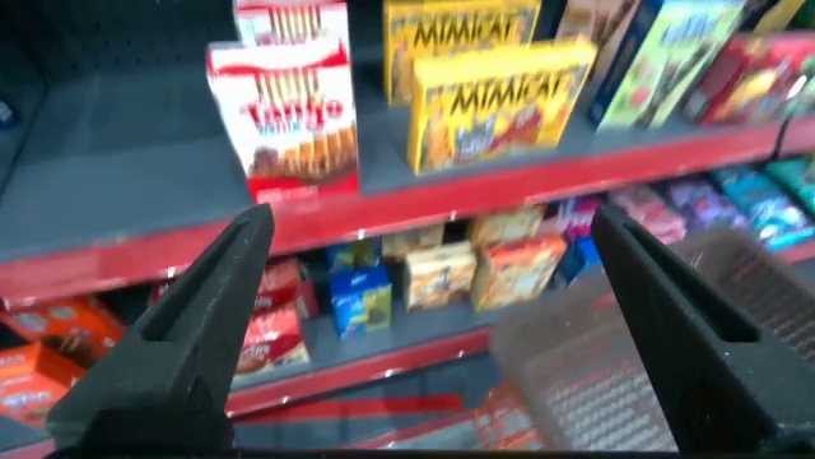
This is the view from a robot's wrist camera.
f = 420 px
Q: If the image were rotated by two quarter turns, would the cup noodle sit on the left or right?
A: right
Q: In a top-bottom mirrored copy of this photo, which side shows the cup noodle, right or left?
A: left
